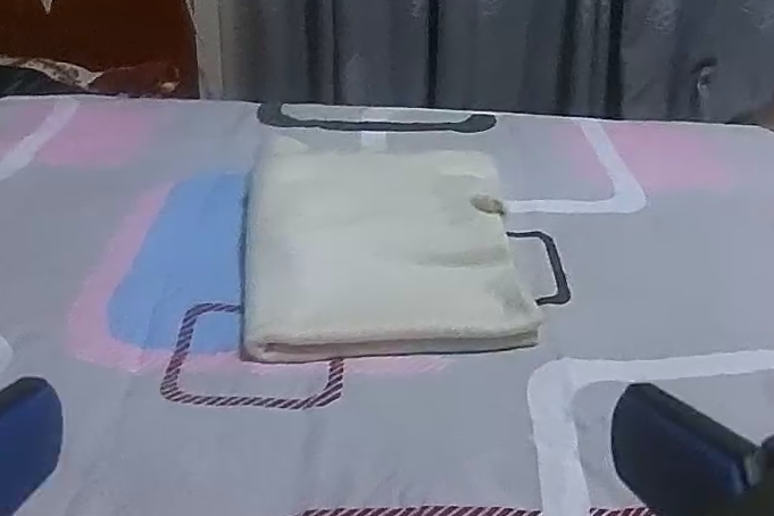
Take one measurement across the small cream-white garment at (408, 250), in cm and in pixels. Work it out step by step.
Actual size: about 17.3 cm
Edges: (246, 250), (510, 250)
Size in the image = 510 - 246 = 264 px
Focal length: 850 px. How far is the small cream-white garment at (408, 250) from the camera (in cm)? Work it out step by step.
Depth = focal length * actual size / size in the image = 850 * 17.3 / 264 = 55.7 cm
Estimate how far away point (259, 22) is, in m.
1.68
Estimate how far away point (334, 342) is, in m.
0.49
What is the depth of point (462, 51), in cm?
163.7
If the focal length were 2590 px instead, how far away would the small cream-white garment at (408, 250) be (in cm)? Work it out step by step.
Depth = focal length * actual size / size in the image = 2590 * 17.3 / 264 = 169.7 cm
